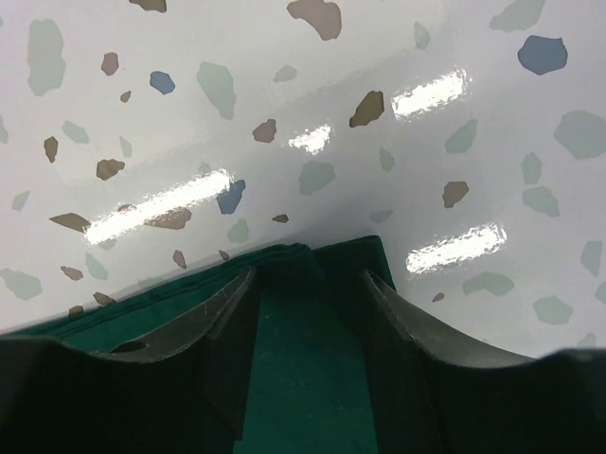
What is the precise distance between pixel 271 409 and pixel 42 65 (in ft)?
0.562

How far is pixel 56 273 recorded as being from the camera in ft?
0.547

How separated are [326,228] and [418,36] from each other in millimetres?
76

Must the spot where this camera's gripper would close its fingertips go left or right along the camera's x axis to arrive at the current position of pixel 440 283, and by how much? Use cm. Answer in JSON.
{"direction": "right", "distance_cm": 5.4}

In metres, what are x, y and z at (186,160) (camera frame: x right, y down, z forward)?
(-0.049, -0.029, 0.146)

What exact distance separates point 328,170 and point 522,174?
71mm

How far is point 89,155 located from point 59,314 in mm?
79

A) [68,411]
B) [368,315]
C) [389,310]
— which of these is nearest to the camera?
[68,411]

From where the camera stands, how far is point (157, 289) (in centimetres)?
16.3

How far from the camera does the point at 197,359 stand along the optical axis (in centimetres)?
7.0

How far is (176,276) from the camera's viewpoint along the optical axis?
161 mm

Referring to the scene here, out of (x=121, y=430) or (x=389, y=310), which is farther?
(x=389, y=310)

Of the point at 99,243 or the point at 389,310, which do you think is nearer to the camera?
the point at 389,310

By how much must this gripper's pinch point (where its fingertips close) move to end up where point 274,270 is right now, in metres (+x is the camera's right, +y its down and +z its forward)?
(-0.014, -0.002, 0.004)

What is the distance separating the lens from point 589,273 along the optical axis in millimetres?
144

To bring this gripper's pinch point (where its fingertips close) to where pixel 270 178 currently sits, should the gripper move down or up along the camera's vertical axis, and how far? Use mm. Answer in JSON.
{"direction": "up", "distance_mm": 39}

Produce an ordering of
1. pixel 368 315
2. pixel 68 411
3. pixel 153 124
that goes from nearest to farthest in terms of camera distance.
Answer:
pixel 68 411 → pixel 368 315 → pixel 153 124

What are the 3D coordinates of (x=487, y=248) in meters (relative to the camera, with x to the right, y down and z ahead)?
(0.069, 0.006, 0.145)

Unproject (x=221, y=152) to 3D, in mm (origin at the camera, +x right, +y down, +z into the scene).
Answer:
(-35, -31, 144)

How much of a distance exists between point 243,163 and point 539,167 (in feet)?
0.360

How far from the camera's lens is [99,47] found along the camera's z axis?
13.6cm

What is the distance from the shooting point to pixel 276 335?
0.530 feet

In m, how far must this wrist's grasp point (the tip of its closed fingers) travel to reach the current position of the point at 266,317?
0.027

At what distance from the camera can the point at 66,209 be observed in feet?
0.515

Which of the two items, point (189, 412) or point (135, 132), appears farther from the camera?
point (135, 132)

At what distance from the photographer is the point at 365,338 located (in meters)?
0.126

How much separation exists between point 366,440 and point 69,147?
182mm
